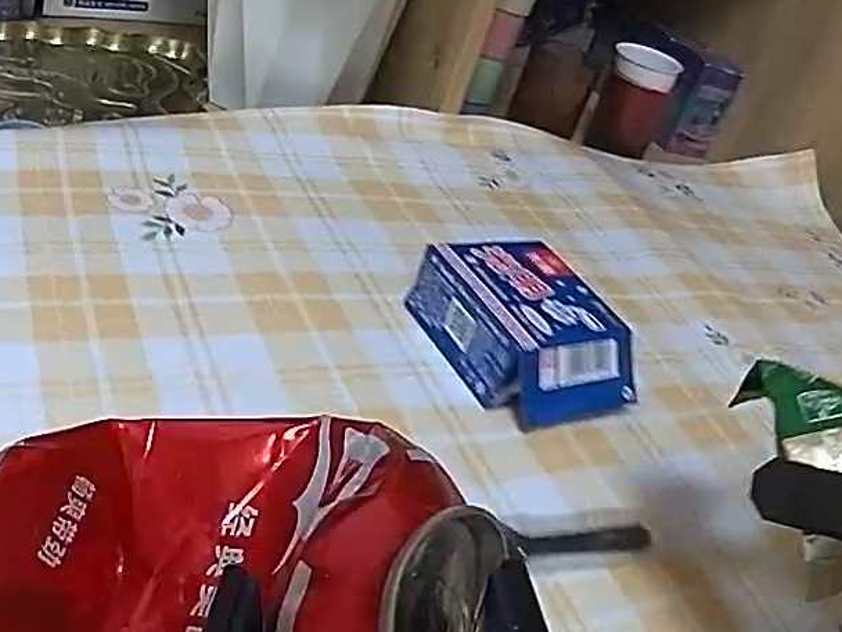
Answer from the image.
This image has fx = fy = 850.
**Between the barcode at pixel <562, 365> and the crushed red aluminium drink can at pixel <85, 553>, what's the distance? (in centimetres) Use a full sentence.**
The 3D distance between the barcode at pixel <562, 365> and the crushed red aluminium drink can at pixel <85, 553> comes to 29.8 cm.

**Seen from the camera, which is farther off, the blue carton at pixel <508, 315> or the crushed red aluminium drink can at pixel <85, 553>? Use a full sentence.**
For the blue carton at pixel <508, 315> versus the crushed red aluminium drink can at pixel <85, 553>, the deeper object is the blue carton.

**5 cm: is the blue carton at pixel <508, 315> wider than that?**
Yes.

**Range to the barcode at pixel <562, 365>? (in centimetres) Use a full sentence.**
From the viewpoint of this photo, the barcode at pixel <562, 365> is 39.1 cm away.

